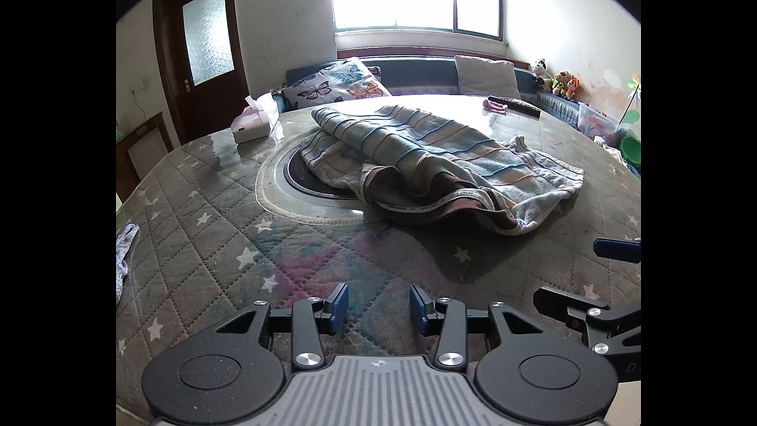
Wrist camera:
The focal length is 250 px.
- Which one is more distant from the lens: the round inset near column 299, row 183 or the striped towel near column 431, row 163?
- the round inset
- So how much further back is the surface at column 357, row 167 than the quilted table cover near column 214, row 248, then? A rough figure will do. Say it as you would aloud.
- seventy-two millimetres
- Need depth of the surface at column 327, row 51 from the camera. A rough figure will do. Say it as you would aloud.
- one thousand five hundred sixty-one millimetres
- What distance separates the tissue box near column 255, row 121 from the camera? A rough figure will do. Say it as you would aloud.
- four hundred twenty-three millimetres
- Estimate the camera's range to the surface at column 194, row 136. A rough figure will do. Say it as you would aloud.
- one thousand seven hundred ninety-two millimetres
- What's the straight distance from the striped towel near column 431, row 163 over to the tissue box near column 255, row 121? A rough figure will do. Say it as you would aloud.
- four hundred one millimetres
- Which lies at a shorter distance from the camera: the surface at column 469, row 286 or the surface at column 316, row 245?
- the surface at column 469, row 286
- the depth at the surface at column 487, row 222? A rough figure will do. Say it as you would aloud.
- one hundred ninety-one millimetres
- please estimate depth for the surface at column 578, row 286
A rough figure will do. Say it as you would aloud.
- one hundred sixty-five millimetres
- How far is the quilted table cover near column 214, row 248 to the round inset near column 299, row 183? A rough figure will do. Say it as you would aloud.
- one hundred thirty-nine millimetres
